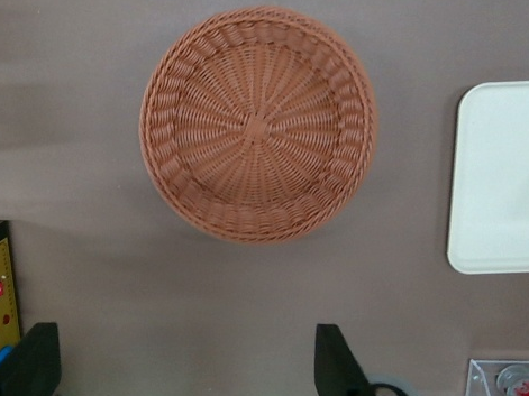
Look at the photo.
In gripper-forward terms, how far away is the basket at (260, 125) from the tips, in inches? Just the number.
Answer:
17.1
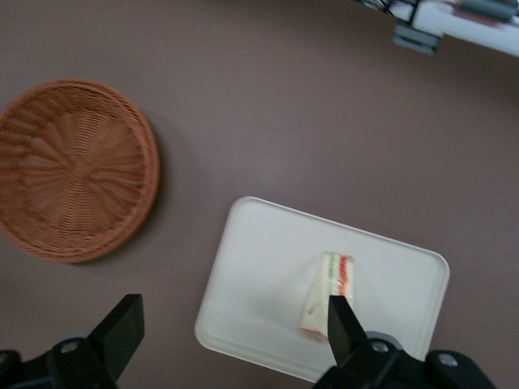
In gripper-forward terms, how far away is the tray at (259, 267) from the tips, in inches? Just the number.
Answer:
14.0
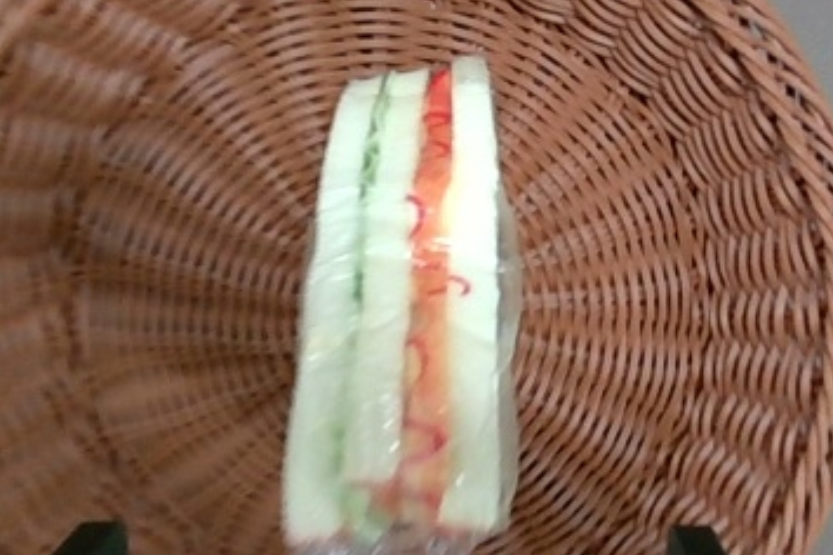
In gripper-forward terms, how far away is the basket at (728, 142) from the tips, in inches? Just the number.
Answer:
5.4
